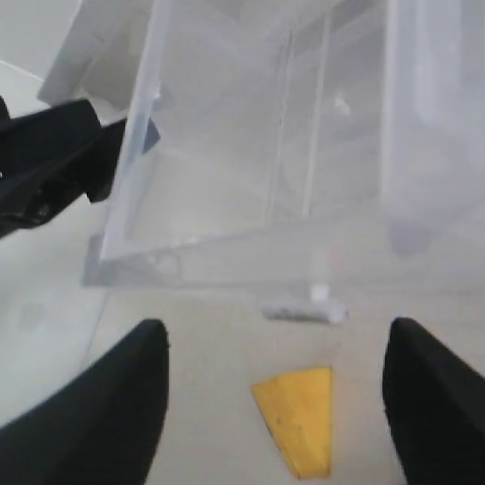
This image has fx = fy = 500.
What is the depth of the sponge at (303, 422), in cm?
33.3
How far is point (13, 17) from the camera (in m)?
0.775
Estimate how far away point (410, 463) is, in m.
0.100
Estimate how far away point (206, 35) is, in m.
0.237
